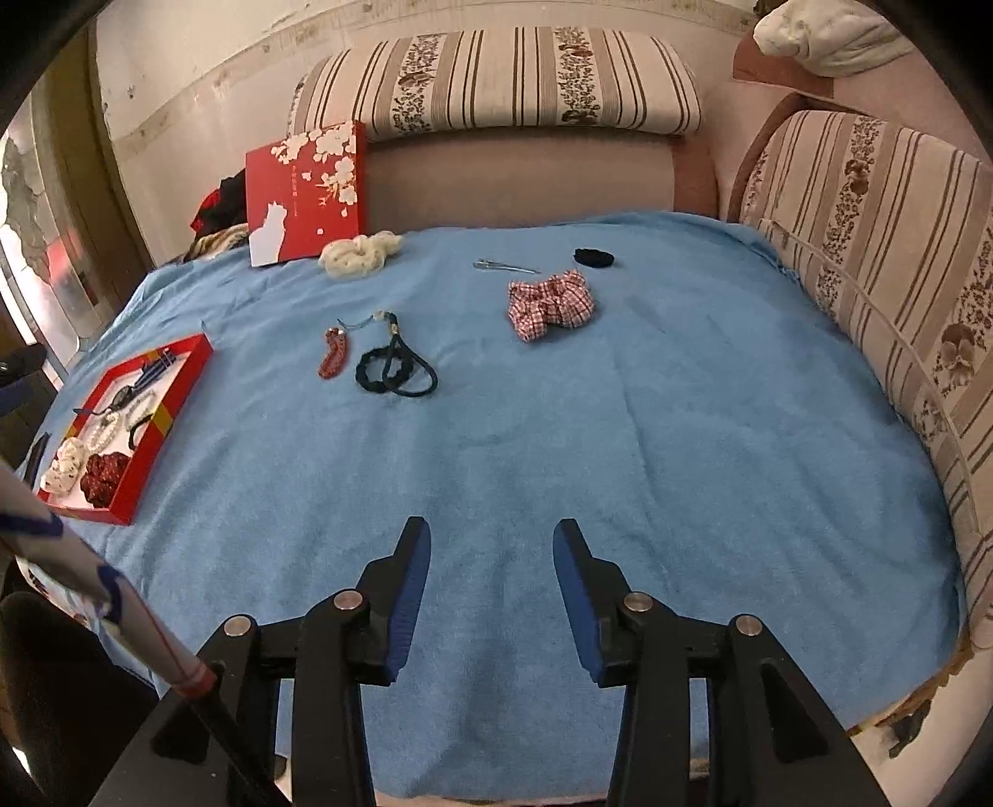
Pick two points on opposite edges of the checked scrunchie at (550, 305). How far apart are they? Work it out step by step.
Real size ≈ 8.2 cm
Opposite edges: (508, 316), (589, 290)
Apparent size = sqrt((589 - 508)^2 + (316 - 290)^2) = 85 px
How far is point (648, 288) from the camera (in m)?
0.391
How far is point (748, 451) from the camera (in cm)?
23.9
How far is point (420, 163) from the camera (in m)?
0.540
